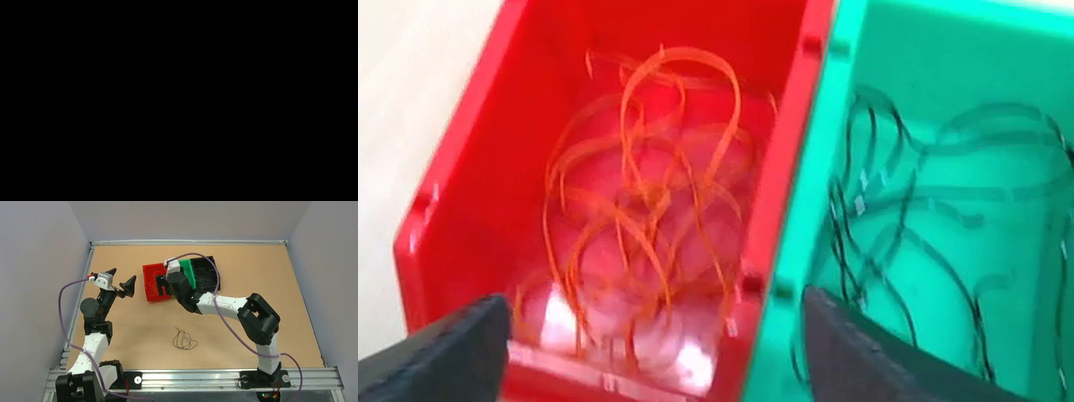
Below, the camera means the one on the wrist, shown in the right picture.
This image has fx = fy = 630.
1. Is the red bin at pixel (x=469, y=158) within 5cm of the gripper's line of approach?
No
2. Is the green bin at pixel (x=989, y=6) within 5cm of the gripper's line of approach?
No
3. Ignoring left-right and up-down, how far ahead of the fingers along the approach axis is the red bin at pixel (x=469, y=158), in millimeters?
84mm
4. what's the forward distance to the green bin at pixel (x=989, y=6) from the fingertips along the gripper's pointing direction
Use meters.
0.126m
